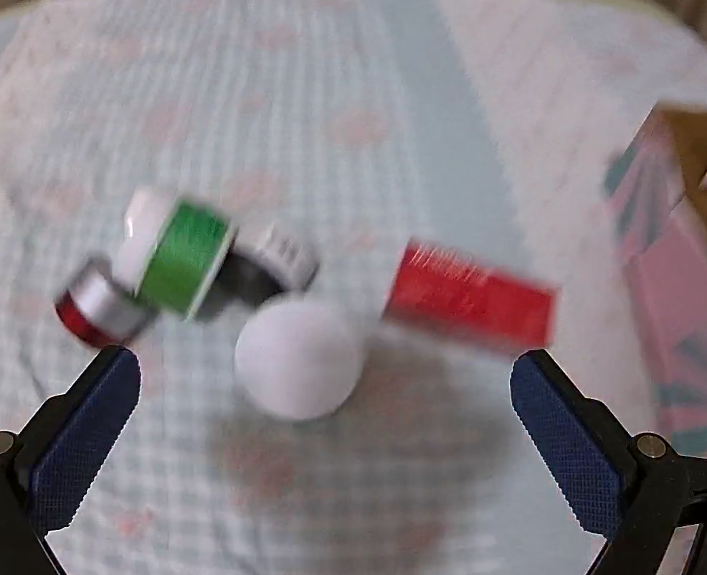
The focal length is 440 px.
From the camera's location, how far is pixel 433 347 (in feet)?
0.941

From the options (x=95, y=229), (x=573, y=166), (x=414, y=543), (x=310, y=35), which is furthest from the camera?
(x=310, y=35)

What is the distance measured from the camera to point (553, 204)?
34.0 centimetres

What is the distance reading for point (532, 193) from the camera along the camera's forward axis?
34.4 cm

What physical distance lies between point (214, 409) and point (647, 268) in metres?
0.334

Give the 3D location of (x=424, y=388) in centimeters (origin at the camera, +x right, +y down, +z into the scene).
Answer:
(4.6, 6.5, 27.5)

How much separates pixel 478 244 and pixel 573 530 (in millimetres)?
221

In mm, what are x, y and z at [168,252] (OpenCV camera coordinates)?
(-103, -18, 232)

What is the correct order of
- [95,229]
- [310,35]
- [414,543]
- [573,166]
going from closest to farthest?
[414,543] < [95,229] < [573,166] < [310,35]

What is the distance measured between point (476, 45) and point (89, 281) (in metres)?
0.440

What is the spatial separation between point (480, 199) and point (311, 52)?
0.230 metres

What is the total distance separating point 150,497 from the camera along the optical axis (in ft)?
0.759

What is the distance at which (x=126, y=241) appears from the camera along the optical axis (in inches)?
8.93

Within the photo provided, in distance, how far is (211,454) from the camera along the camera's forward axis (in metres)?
0.248

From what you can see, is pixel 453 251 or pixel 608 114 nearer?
pixel 453 251

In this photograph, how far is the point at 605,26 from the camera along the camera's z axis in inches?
18.25

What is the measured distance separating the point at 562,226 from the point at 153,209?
0.304m

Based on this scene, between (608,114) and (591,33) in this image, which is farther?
(591,33)

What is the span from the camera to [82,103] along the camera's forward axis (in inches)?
14.28

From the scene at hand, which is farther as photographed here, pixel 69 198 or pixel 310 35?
pixel 310 35

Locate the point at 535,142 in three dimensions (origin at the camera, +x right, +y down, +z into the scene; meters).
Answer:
(0.170, -0.128, 0.367)

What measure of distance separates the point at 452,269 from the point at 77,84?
16.84 inches

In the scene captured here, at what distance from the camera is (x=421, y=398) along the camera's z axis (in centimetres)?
27.2
